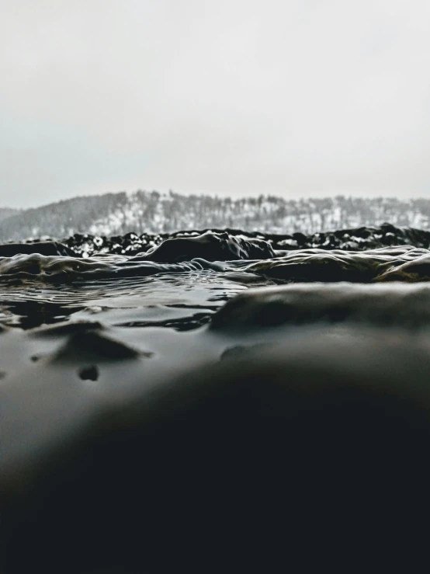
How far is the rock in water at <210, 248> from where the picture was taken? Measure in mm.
Around 960 mm.
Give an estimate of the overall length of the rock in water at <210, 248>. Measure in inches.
Around 12.6 in.
